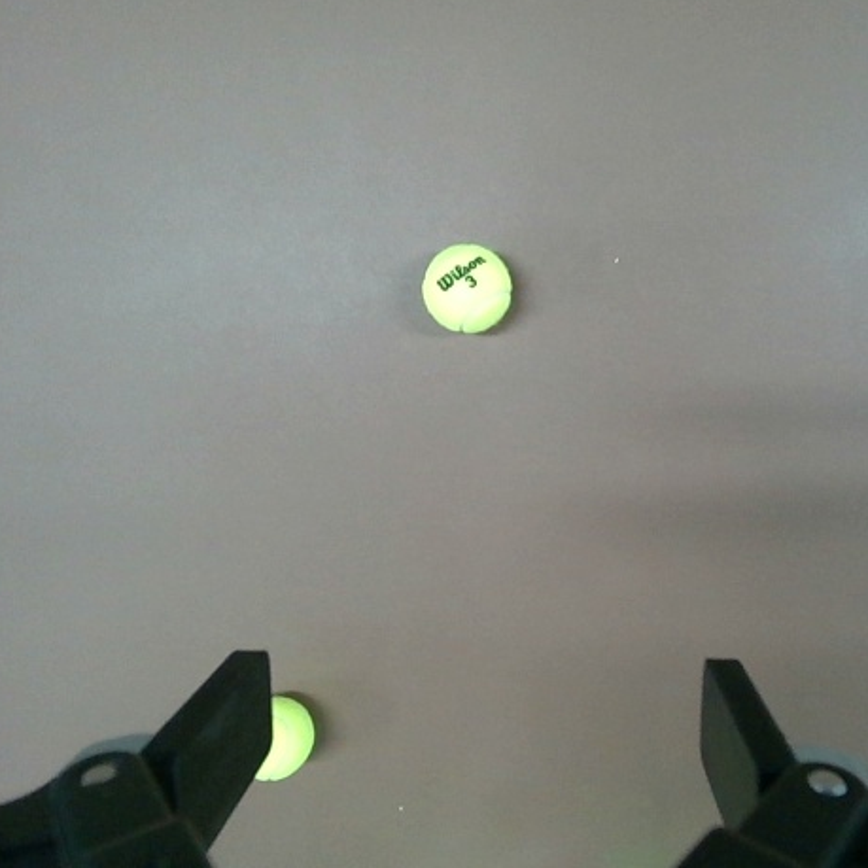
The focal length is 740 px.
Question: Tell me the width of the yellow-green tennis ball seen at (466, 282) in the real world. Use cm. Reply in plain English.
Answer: From the image, the width of the yellow-green tennis ball seen at (466, 282) is estimated at 6.8 cm.

